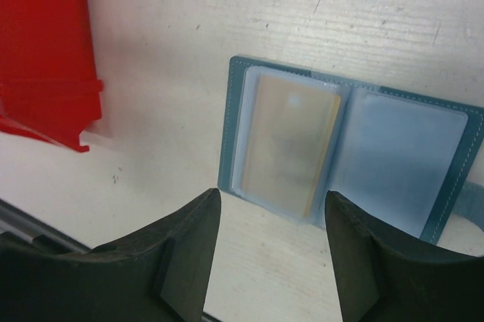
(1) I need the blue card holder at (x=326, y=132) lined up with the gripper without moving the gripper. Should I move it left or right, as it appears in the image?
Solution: left
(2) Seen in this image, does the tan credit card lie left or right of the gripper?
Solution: right
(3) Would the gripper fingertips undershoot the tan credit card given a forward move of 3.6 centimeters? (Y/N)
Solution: Y
